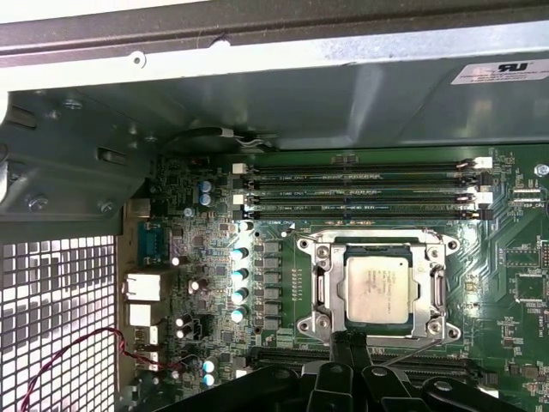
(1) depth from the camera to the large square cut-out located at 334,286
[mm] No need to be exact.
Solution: 217 mm
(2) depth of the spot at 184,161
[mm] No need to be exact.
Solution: 244 mm
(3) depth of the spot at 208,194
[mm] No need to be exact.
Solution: 236 mm
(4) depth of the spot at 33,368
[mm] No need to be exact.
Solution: 155 mm
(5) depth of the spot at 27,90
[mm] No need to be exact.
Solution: 97 mm
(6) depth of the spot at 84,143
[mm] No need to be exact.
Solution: 147 mm
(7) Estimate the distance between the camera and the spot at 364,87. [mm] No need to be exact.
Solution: 126 mm
